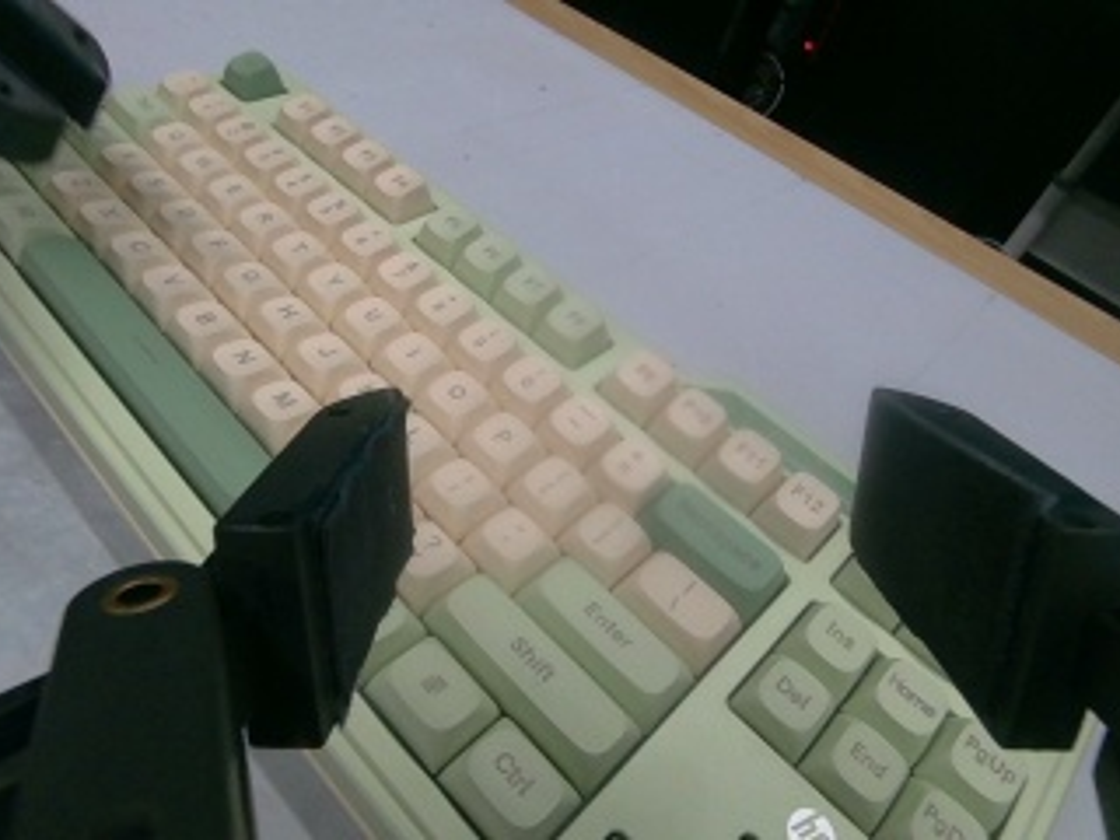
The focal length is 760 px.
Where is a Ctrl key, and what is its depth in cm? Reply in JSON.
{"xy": [505, 782], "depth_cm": 14.3}
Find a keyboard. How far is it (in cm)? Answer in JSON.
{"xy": [649, 673], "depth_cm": 16.3}
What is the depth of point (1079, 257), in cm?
144.1
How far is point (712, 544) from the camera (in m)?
0.187
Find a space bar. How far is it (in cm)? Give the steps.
Location: (215, 453)
Opposite edges: (117, 386), (167, 342)
Apparent size = √((167 - 117)² + (386 - 342)²) = 67 px
Physical size ≈ 1.6 cm
Depth = focal length × physical size / apparent size = 760 × 1.6 / 67 = 18.1 cm
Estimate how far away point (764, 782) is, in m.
0.158
